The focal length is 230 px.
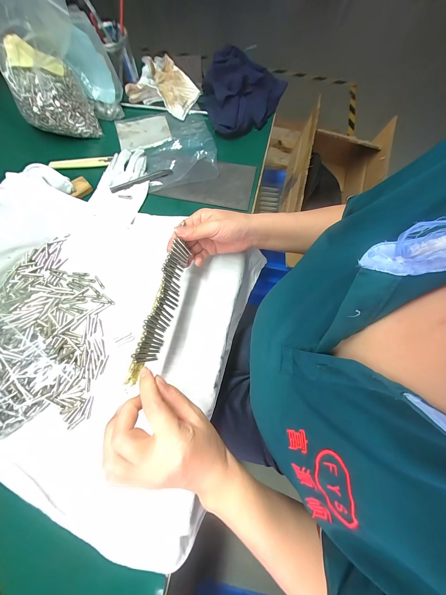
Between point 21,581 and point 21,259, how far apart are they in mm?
427

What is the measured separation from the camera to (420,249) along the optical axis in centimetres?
15.1

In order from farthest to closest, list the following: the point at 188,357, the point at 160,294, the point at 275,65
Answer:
the point at 275,65, the point at 188,357, the point at 160,294

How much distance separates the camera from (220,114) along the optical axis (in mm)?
491

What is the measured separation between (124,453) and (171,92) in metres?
0.686

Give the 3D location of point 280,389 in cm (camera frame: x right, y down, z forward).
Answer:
(5.8, 9.2, 23.3)

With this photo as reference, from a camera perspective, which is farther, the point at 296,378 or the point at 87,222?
the point at 87,222

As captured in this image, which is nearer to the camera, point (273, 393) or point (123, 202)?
point (273, 393)

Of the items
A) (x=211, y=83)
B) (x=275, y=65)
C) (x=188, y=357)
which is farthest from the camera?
(x=275, y=65)

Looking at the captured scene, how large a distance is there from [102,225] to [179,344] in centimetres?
26.1

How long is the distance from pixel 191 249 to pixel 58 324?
235 millimetres

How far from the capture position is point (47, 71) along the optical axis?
0.420 m

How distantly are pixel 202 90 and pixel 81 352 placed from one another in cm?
61.2

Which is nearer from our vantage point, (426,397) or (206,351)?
(426,397)

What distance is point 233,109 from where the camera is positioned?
48.6 cm

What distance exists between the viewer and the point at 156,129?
0.507 metres

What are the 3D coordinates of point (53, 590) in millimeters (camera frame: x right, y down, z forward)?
(-200, 345, 273)

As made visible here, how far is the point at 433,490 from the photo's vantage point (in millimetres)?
134

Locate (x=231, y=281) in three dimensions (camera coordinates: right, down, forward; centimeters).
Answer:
(1.4, -2.8, 39.0)

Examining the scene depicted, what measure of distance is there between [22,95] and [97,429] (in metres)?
0.588

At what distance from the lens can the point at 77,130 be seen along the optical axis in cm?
47.7

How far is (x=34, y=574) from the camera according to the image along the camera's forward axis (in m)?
0.275

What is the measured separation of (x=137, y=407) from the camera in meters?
0.208
